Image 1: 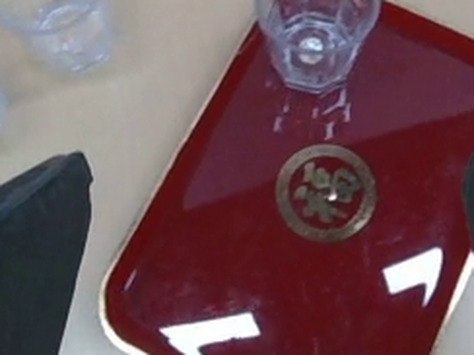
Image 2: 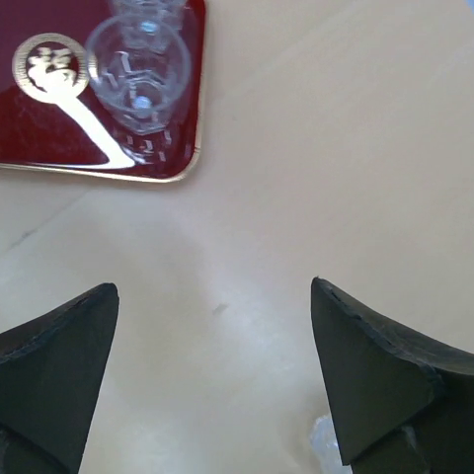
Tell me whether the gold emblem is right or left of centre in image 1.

Right.

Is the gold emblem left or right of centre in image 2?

Left.

